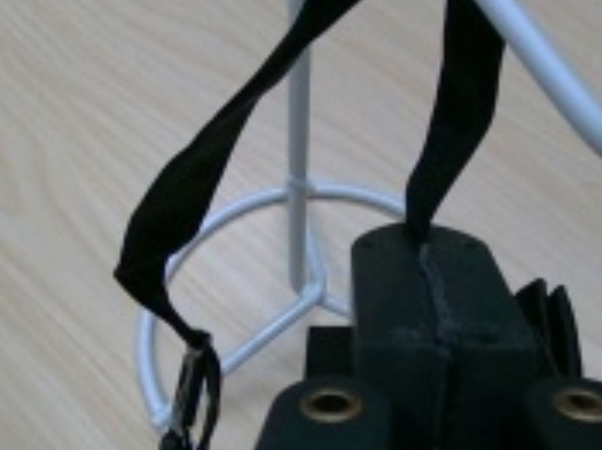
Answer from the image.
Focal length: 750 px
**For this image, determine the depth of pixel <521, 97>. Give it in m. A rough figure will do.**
Around 0.36m.

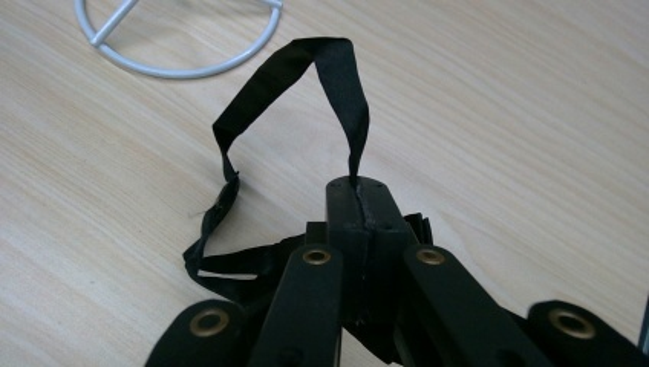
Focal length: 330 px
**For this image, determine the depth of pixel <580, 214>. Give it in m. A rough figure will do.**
Around 0.23m.

